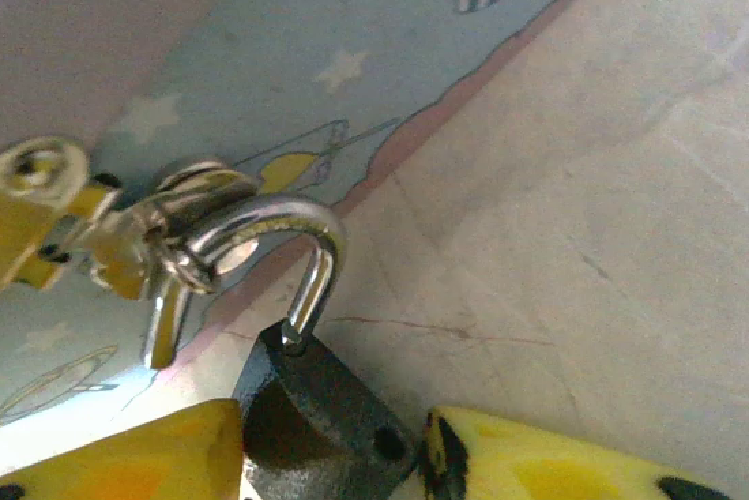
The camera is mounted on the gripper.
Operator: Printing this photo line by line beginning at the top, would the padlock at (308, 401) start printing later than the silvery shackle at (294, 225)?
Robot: yes
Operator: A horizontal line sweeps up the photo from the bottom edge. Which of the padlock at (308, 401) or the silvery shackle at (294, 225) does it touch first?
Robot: the padlock
